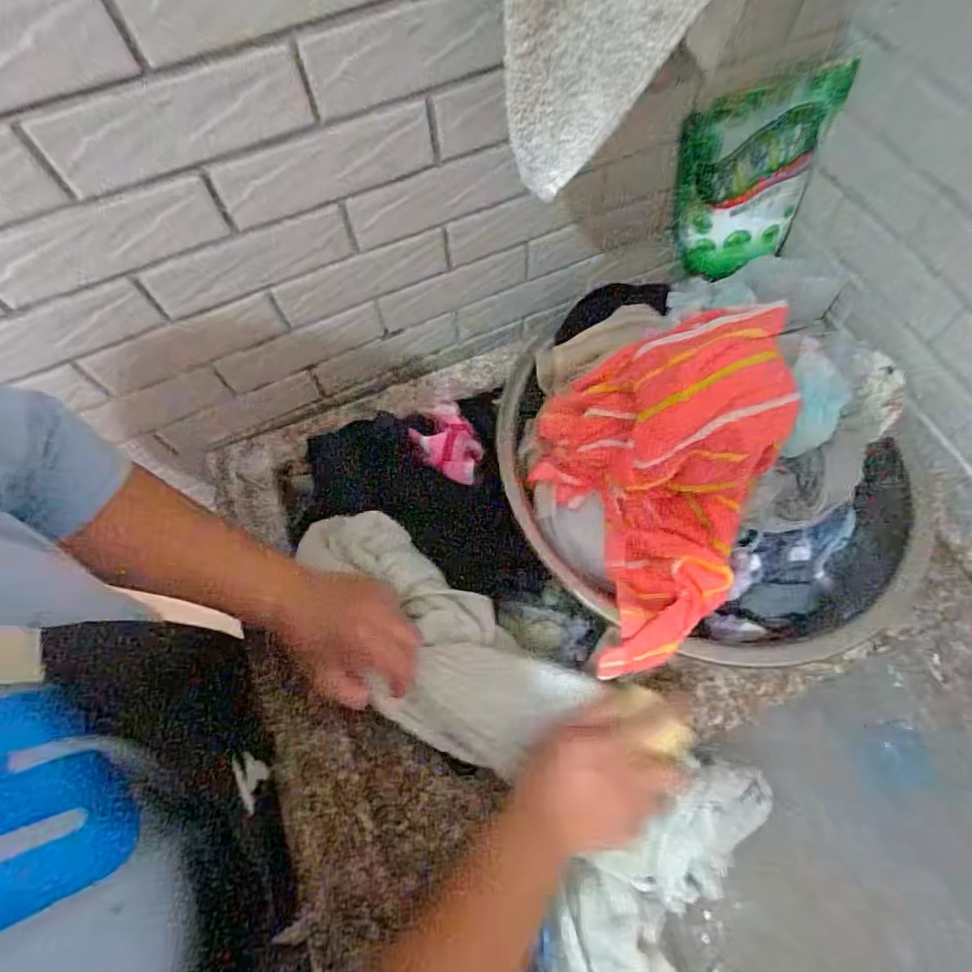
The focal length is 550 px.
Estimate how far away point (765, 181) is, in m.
0.49
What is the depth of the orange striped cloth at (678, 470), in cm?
39.3
